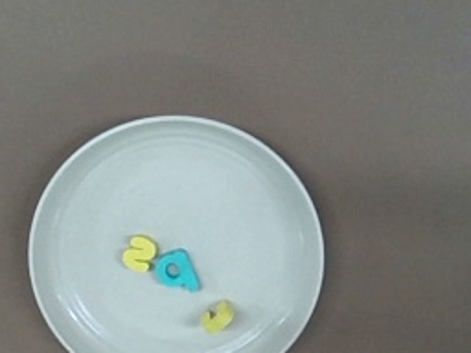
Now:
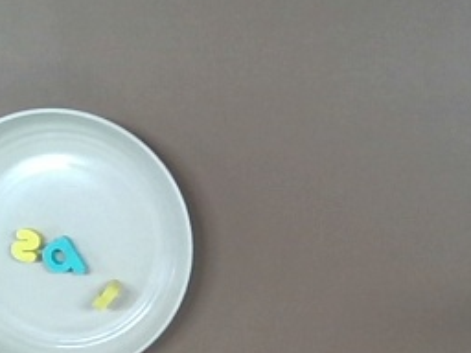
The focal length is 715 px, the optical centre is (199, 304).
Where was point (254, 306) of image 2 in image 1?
[364, 343]
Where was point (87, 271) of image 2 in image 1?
[199, 287]
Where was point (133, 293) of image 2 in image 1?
[244, 316]
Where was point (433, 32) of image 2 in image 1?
out of view
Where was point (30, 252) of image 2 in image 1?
[143, 262]
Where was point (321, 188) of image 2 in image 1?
[460, 236]
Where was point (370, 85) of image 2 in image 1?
out of view
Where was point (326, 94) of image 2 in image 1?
out of view
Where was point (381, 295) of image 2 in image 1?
out of view
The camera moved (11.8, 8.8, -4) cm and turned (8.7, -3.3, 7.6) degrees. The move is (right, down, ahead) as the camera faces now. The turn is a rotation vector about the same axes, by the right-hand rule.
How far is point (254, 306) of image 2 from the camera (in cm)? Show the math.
In image 1: (364, 343)
Lens distortion: small
Corrected for the turn = (364, 343) rotated by (-8.7, 3.3, -7.6) degrees = (423, 429)
Disparity in x = 423 - 254 = 169 px
Pixels from centre = 423 - 199 = 224 px
Depth = (focal length * move right - pixels from centre * move ahead) / disparity = (715 * 11.8 - 224 * (-4)) / 169 = (8437 - (-896)) / 169 = 9333 / 169 = 55.2 cm
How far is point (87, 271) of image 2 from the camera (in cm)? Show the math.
In image 1: (199, 287)
Lens distortion: small
Corrected for the turn = (199, 287) rotated by (-8.7, 3.3, -7.6) degrees = (245, 393)
Disparity in x = 245 - 87 = 158 px
Pixels from centre = 245 - 199 = 46 px
Depth = (focal length * move right - pixels from centre * move ahead) / disparity = (715 * 11.8 - 46 * (-4)) / 158 = (8437 - (-184)) / 158 = 8621 / 158 = 54.6 cm
